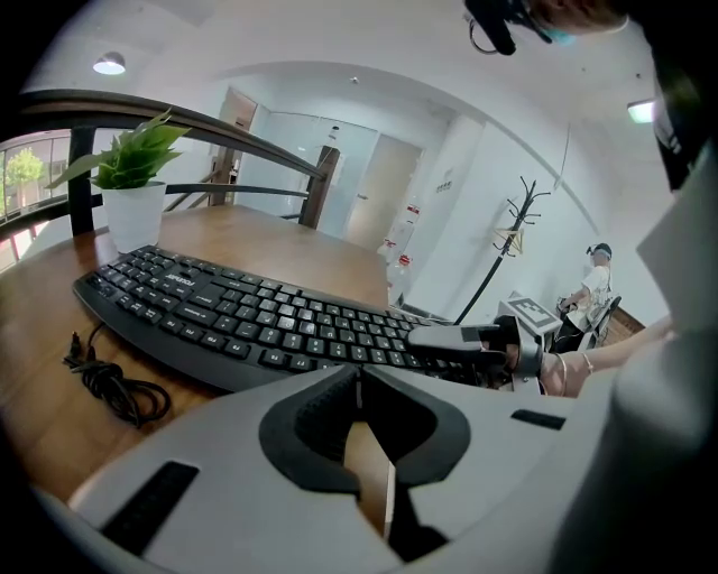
Order point x=348, y=265 and the keyboard at x=223, y=321 by distance to the camera: which is closest?
keyboard at x=223, y=321
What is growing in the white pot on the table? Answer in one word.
Plant
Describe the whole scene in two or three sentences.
A gripper reaches toward a wooden table holding a black keyboard, a coiled black cable and a green plant in a white pot. Another gripper device, with a person's arm behind it, is at the far end of the keyboard. In the white-walled room behind, there is a dark coat stand and a person sitting on a chair.
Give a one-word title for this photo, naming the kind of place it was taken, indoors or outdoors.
Indoors
Is point x=440, y=237 nearer the camera than point x=348, y=314, or is it the reverse?
point x=348, y=314
